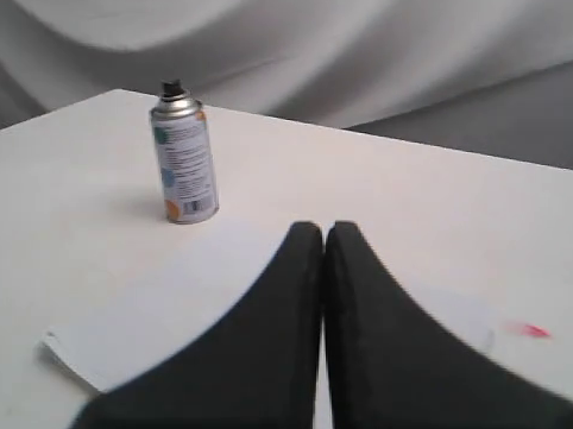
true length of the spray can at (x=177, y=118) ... 0.158 metres
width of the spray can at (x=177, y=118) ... 0.055 metres
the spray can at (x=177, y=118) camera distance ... 0.615 metres
